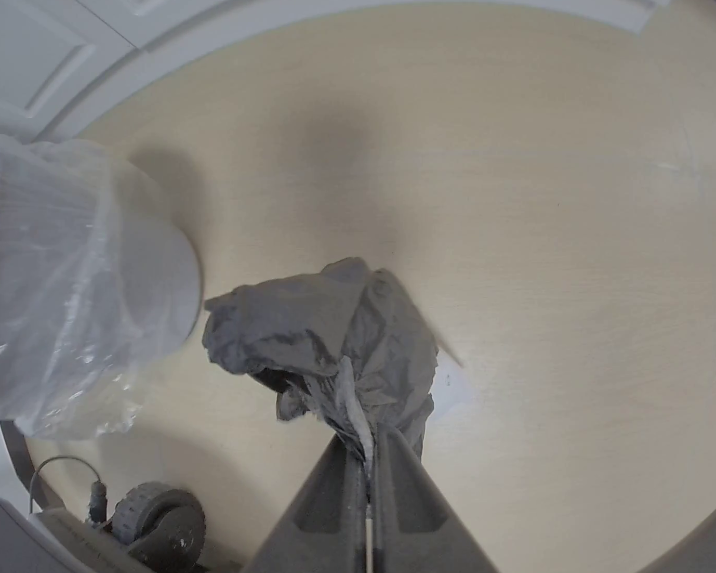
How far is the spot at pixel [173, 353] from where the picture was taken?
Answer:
315 mm
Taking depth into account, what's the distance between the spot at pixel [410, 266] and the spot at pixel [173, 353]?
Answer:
323 mm
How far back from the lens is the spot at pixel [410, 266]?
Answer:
259 mm
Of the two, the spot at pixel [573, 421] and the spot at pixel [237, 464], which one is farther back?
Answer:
the spot at pixel [237, 464]
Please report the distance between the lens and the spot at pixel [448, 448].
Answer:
245 mm
